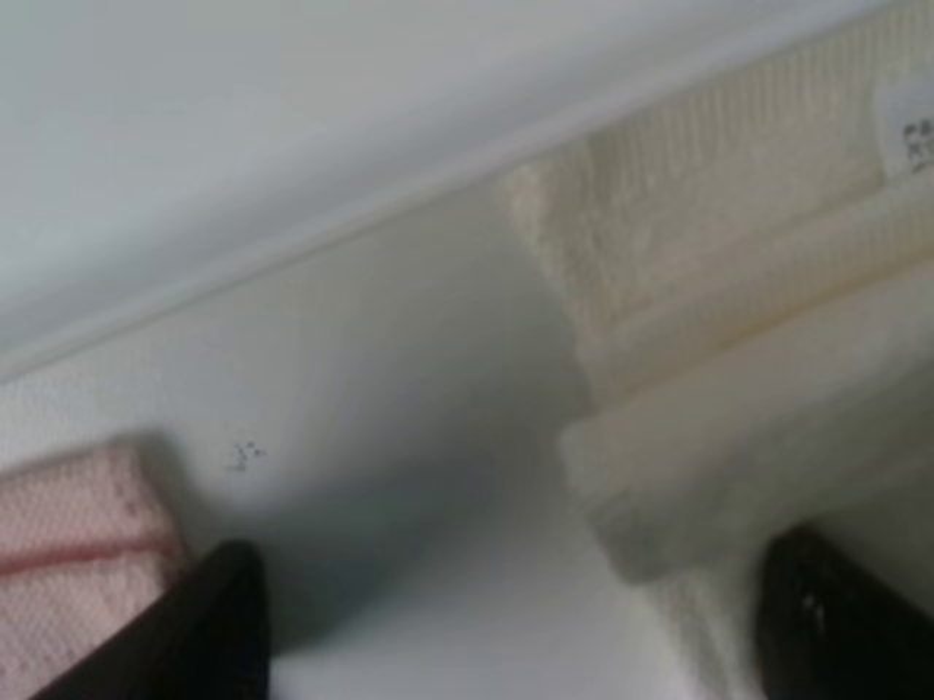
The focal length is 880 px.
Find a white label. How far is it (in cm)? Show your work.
Pixel: (902, 102)
Opposite edges: (904, 80), (904, 175)
Span in pixels = 175 - 80 = 95 px
Real span ≈ 1.1 cm
Depth = focal length * real span / span in pixels = 880 * 1.1 / 95 = 10.2 cm
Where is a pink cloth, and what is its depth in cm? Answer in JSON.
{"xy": [89, 540], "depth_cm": 11.2}
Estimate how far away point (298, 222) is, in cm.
10.2
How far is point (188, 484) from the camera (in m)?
0.11
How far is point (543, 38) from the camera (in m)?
0.10
